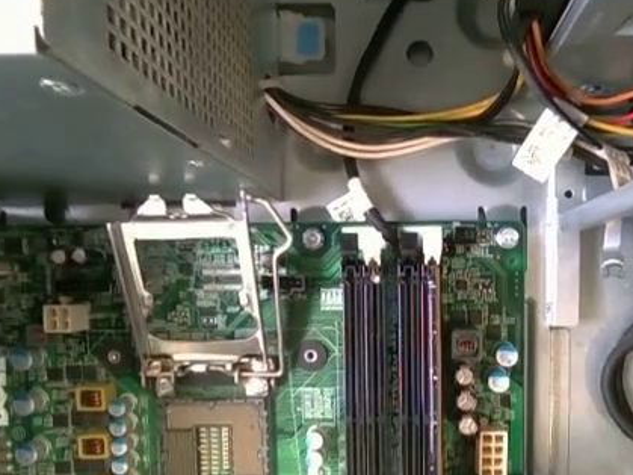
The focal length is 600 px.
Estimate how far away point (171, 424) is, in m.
0.225
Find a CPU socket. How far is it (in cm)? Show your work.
Pixel: (213, 447)
Edge pixels: (165, 453), (268, 453)
Apparent span = 268 - 165 = 103 px
Physical span: about 3.9 cm
Depth = focal length * physical span / apparent span = 600 * 3.9 / 103 = 22.7 cm
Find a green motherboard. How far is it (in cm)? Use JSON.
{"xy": [9, 407], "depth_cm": 22.7}
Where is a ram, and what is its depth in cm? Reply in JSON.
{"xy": [434, 395], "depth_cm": 21.4}
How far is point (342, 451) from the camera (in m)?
0.228
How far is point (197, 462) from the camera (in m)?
0.227
